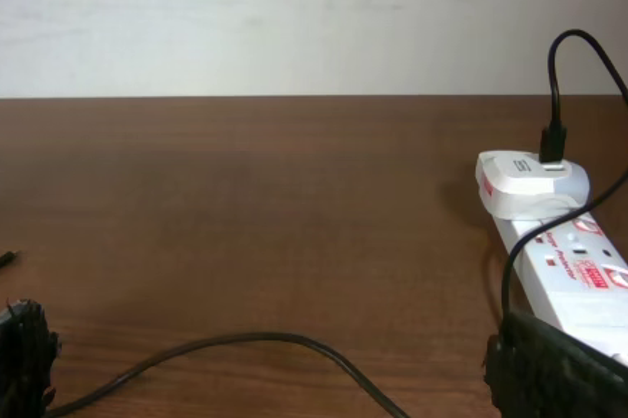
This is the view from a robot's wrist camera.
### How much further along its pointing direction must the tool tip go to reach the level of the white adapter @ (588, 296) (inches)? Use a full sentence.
Projected onto the approach axis, the distance from the fingertips to the white adapter @ (588, 296) comes to 5.8 in.

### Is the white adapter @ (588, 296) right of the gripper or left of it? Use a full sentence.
Horizontally, the white adapter @ (588, 296) is offset from the gripper to the right.

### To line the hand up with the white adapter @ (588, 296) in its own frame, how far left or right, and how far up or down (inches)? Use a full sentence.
The gripper should go 7.3 in to the right and 4.7 in down.

